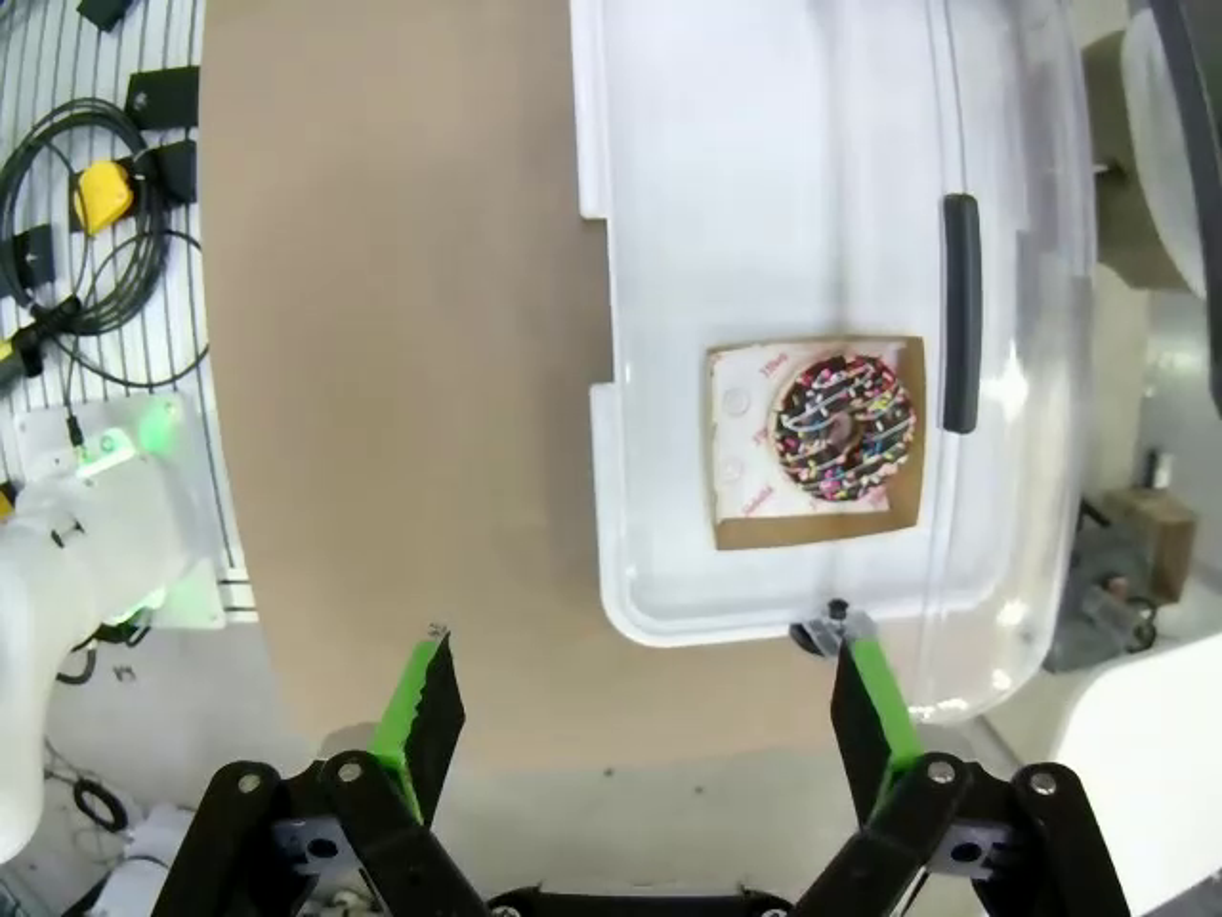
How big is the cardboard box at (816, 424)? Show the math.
True size ≈ 13.0 cm
Edge pixels: (816, 339), (816, 541)
Apparent size = 541 − 339 = 202 px
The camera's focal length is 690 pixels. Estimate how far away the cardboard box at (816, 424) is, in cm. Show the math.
Distance from the camera = focal length × true size ÷ apparent size = 690 × 13.0 ÷ 202 = 44.4 cm
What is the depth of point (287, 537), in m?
0.445
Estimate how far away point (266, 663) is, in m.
1.392
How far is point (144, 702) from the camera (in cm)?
141.1
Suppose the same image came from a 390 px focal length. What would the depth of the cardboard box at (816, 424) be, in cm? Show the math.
Distance from the camera = focal length × true size ÷ apparent size = 390 × 13.0 ÷ 202 = 25.1 cm
